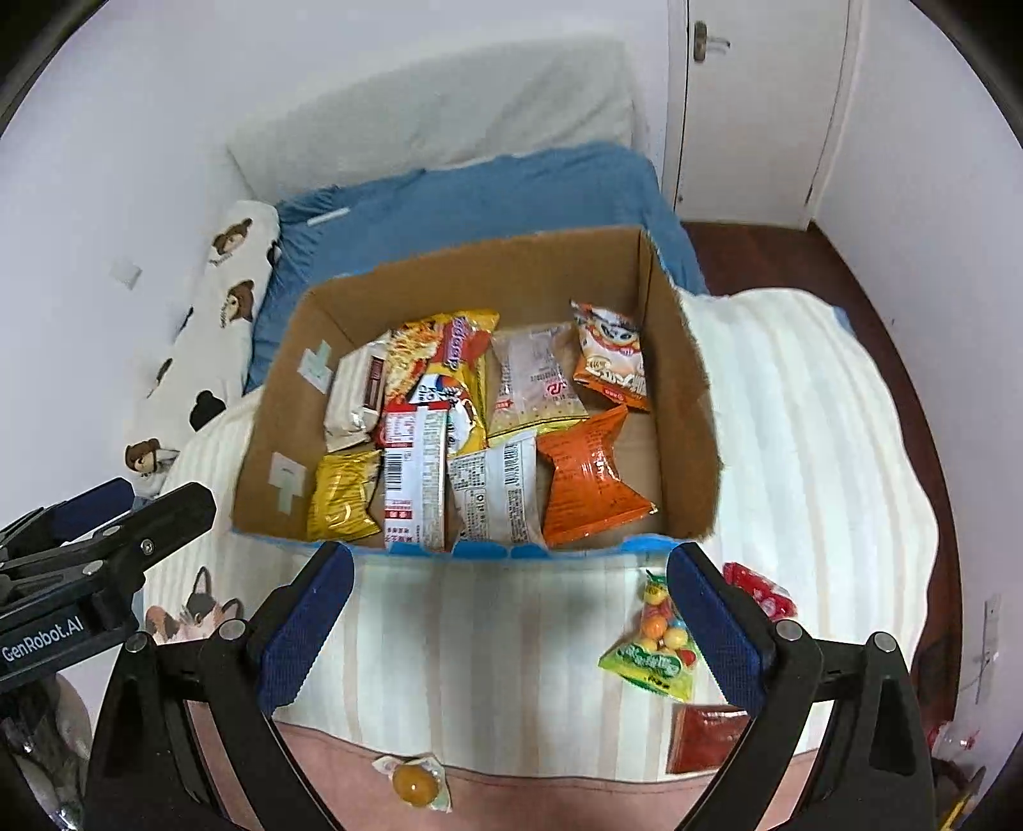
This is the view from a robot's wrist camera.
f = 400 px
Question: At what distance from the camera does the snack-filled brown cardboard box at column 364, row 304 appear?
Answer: The depth is 37.8 centimeters.

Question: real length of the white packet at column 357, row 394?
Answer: Estimated 11.2 centimeters.

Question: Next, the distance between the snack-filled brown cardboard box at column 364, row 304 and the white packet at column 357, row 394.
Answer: The distance is about 9.5 centimeters.

